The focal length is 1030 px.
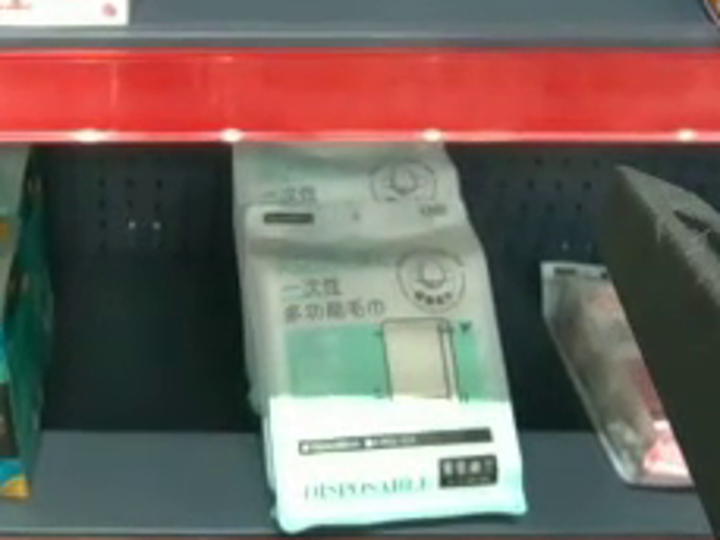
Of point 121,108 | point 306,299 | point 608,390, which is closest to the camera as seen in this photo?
point 121,108

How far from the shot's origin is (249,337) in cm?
75.4

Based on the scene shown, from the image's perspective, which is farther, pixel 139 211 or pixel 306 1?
pixel 139 211

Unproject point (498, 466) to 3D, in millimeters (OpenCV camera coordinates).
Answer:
(89, 135, 749)

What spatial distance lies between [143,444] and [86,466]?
4.6 cm

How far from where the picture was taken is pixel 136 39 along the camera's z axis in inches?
16.91

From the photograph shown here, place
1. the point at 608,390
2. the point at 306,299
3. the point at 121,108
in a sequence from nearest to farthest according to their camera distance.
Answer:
the point at 121,108
the point at 306,299
the point at 608,390

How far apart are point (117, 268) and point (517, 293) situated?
1.105ft

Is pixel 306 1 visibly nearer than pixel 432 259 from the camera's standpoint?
Yes

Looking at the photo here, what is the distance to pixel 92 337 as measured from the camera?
80.8 cm

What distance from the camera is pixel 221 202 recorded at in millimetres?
862

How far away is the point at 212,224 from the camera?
34.38 inches

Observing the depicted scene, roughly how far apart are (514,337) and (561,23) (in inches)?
17.49

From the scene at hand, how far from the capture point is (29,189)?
68.2 centimetres

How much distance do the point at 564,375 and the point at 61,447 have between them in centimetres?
40.0

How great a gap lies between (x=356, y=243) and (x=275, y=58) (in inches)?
13.34

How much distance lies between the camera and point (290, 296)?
0.74m

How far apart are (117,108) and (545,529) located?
1.518ft

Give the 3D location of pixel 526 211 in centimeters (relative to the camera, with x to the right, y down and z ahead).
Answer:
(13.4, -4.9, 92.2)

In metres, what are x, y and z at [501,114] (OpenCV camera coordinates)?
(0.058, -0.068, 0.472)

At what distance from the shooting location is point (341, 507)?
70.8 cm

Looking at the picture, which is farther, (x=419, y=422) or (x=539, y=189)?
(x=539, y=189)

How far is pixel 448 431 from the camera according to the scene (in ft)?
2.44
